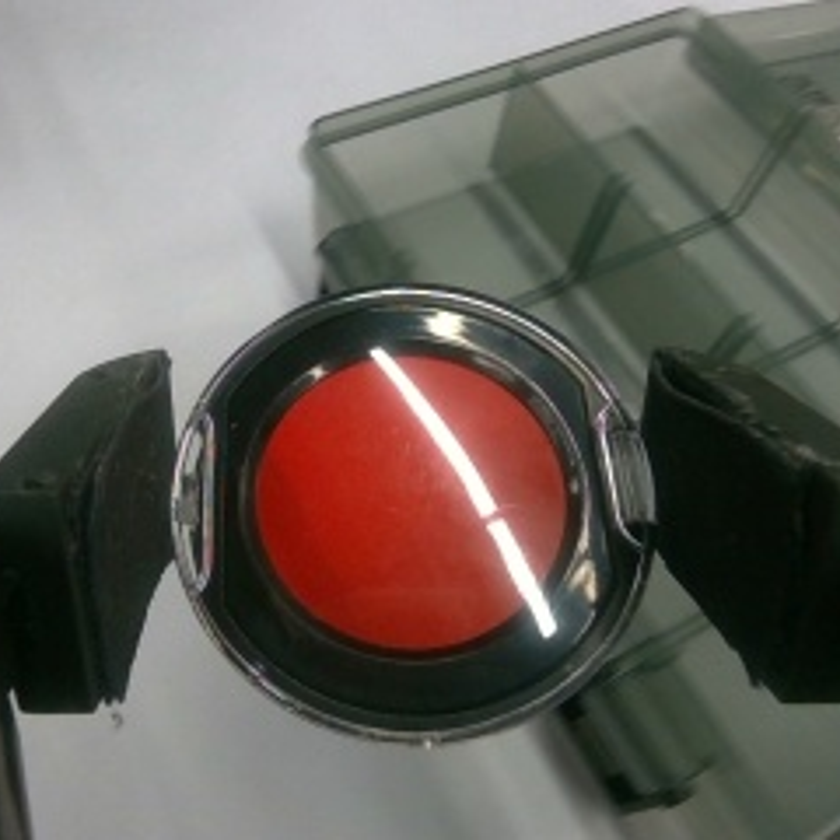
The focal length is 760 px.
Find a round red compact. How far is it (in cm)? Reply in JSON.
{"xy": [411, 498], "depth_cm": 8.6}
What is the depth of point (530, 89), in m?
0.21
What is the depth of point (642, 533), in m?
0.09
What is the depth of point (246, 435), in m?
0.09
